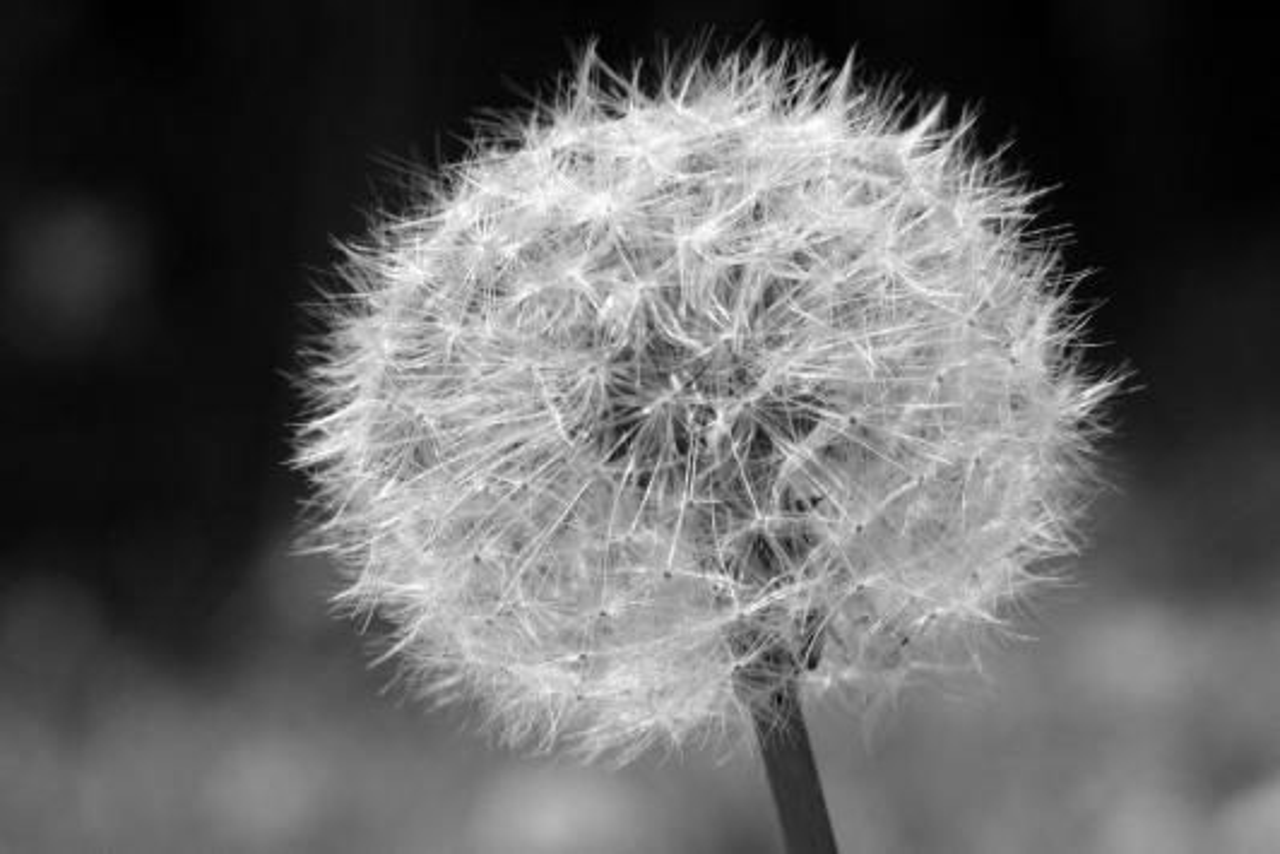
Could you check if the dandelion seed near [696, 407] is closer to the camera than 34 cm?
Yep.
Could you check if point [667, 306] is closer to the camera than 10 cm?
Nope.
Could you check if point [345, 477] is closer to the camera than 39 cm?
Yep.
